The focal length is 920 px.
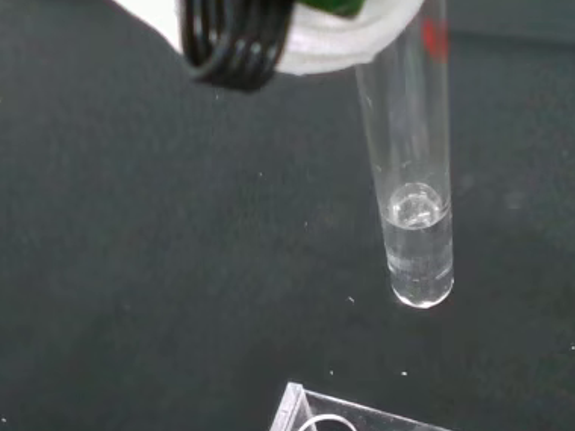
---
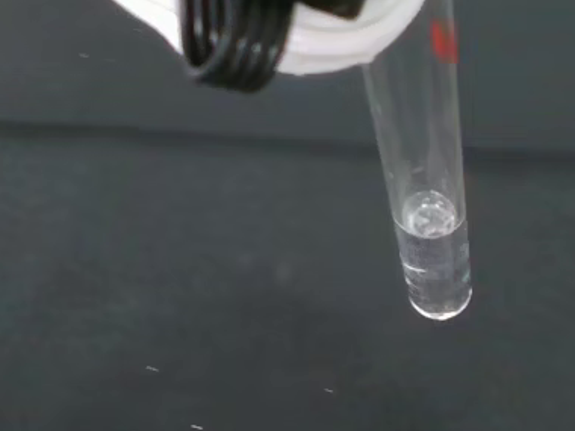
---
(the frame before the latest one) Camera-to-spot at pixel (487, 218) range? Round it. 40 centimeters
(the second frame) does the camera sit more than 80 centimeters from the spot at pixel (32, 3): no
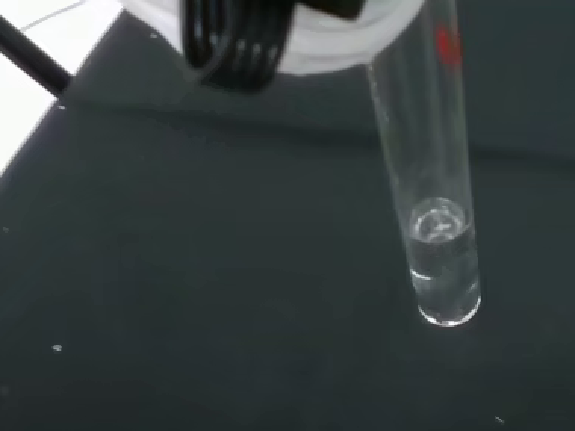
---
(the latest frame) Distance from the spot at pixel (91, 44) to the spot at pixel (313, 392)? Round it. 174 centimeters
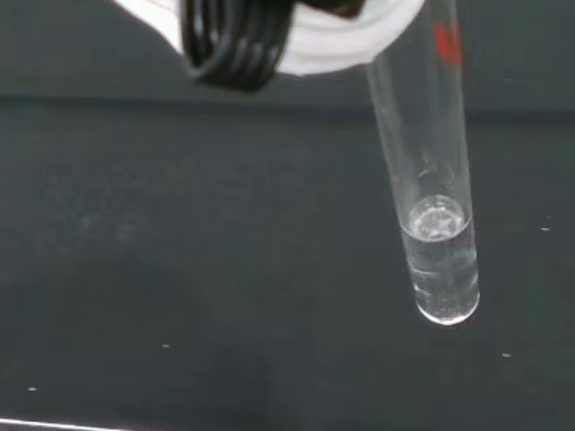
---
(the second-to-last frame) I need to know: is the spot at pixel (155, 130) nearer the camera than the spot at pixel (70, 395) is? no
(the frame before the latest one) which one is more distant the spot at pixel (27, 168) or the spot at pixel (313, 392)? the spot at pixel (27, 168)
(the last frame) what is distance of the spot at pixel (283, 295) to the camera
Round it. 44 centimeters
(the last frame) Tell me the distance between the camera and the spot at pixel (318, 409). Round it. 40 centimeters
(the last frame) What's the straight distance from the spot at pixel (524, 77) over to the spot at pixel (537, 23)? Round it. 5 centimeters
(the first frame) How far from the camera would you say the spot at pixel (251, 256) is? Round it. 40 centimeters
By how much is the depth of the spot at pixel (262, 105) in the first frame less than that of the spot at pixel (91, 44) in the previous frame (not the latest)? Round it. 160 centimeters
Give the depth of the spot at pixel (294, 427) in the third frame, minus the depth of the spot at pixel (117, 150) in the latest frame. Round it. -8 centimeters
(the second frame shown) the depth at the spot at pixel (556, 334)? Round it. 43 centimeters
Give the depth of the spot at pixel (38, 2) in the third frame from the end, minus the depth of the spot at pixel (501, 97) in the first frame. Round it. 21 centimeters
